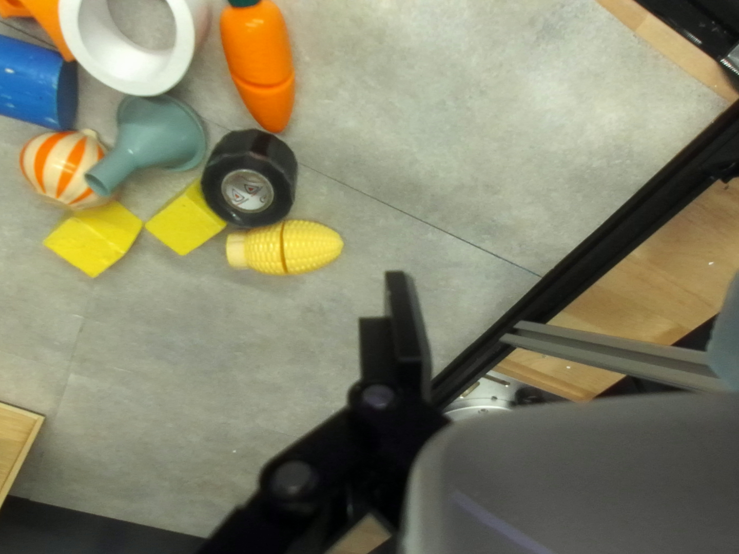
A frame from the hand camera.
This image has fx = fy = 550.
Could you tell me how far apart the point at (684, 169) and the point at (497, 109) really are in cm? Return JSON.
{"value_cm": 12}
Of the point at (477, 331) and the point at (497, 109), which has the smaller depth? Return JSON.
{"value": "point at (497, 109)"}
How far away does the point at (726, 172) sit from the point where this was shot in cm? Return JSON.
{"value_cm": 33}
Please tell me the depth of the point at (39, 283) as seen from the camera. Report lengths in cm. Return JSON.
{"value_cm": 43}
